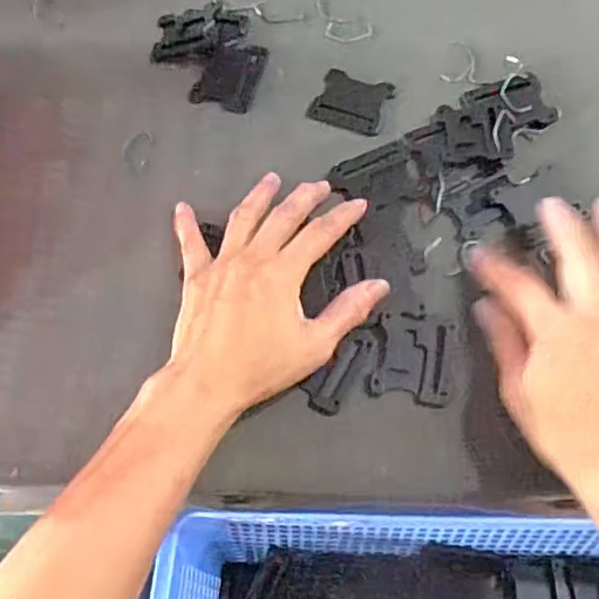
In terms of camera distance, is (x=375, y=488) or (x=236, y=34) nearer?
(x=375, y=488)

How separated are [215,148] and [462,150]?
162 mm

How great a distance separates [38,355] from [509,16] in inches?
15.84

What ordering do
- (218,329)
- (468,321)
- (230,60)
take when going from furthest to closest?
1. (230,60)
2. (468,321)
3. (218,329)

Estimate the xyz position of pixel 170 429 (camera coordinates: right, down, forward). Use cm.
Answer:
(-6.2, 6.3, 31.8)

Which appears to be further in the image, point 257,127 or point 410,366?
point 257,127

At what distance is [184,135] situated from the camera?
1.499 feet

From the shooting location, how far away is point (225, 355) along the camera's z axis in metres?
0.337

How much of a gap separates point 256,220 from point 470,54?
20.7 centimetres

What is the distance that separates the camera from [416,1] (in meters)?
0.503

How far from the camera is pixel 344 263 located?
0.395 meters

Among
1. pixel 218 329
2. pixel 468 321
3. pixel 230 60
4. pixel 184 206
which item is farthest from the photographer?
pixel 230 60

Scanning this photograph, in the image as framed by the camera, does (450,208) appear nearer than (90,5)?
Yes

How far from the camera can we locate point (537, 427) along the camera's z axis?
1.065 ft

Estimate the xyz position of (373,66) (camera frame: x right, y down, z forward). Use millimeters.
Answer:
(52, -165, 472)

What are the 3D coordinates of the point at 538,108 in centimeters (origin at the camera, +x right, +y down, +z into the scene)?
(15.5, -12.4, 43.5)

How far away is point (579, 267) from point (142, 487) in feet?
0.809

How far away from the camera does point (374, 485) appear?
1.167 ft

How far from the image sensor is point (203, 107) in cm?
46.6

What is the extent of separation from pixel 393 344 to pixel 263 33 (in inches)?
10.21

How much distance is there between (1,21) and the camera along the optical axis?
1.664ft

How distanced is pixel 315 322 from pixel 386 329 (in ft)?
0.148

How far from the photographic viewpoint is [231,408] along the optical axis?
333 mm
